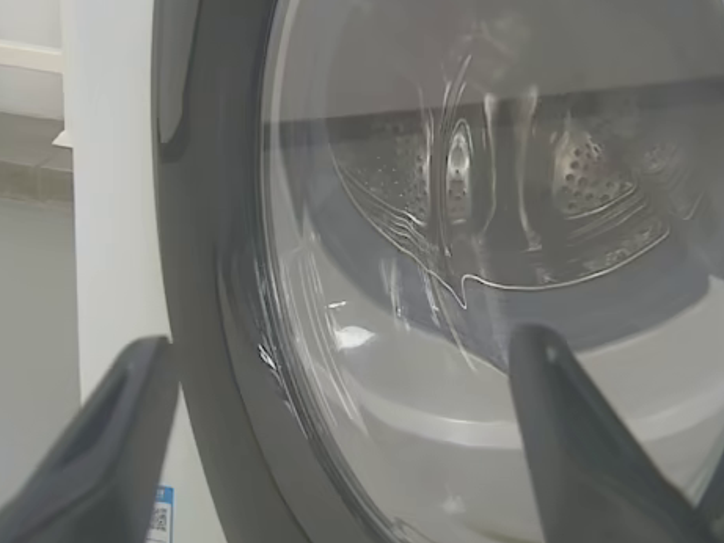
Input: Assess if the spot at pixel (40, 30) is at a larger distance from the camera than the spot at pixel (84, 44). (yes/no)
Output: yes
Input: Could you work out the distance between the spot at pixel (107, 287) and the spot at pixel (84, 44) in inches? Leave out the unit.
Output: 6.4
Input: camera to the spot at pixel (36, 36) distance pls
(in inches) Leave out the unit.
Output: 48.8
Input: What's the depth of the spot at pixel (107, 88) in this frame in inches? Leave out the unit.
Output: 17.7
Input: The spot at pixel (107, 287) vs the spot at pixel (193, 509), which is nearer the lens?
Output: spot at pixel (107, 287)
